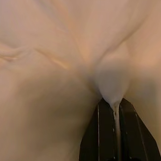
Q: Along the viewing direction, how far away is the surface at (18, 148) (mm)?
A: around 80mm
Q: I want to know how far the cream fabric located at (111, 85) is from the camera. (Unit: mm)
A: around 89mm
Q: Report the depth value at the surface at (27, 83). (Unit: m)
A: around 0.086m
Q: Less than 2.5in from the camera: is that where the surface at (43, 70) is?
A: no
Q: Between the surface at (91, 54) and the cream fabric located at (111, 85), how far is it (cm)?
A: around 1.8cm
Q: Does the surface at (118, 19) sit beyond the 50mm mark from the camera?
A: yes
